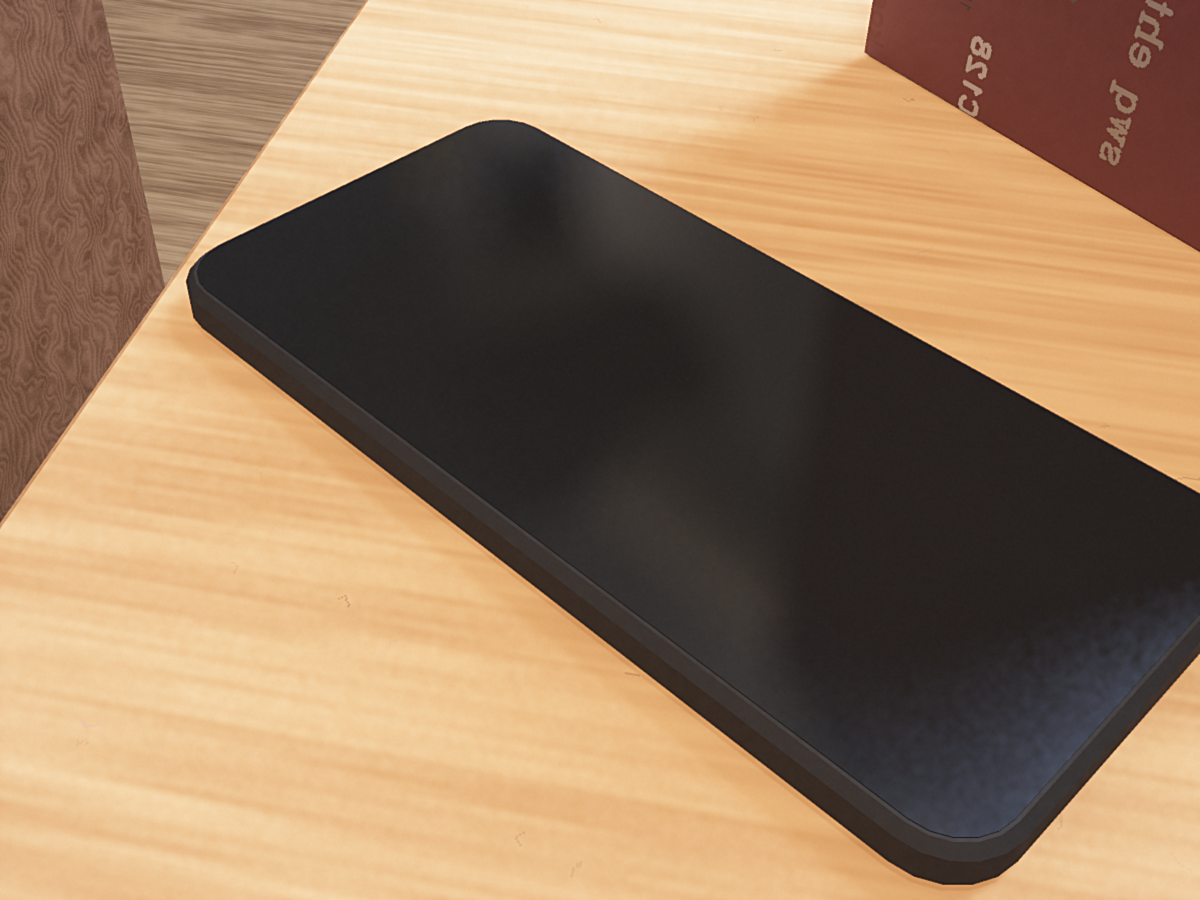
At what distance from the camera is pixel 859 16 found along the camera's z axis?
323 mm

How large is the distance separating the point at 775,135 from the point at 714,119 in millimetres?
13

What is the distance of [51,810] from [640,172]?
15.7cm

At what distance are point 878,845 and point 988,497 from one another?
0.184 ft

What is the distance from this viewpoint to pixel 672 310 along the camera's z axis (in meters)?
0.23

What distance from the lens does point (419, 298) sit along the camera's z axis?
231 mm

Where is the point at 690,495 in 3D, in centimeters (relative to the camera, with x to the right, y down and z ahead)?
(1.2, 0.6, 20.1)

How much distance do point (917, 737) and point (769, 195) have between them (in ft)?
0.42

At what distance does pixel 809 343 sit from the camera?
0.23 m

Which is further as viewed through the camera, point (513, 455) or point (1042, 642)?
point (513, 455)

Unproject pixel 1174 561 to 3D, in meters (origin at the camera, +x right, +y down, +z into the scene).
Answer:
(0.076, 0.015, 0.194)

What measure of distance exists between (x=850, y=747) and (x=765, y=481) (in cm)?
4.5

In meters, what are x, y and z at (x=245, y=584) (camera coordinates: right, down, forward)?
(-0.048, 0.018, 0.198)

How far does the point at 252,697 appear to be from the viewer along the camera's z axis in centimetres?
18.4

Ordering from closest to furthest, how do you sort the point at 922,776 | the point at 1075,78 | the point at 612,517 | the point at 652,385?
the point at 922,776
the point at 612,517
the point at 652,385
the point at 1075,78

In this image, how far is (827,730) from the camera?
17.3 cm

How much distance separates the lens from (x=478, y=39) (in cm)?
31.1

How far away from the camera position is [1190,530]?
0.650 ft

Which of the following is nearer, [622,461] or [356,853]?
[356,853]

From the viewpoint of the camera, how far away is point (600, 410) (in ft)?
0.70

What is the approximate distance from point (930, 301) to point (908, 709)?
0.307ft

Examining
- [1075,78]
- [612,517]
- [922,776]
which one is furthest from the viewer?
[1075,78]
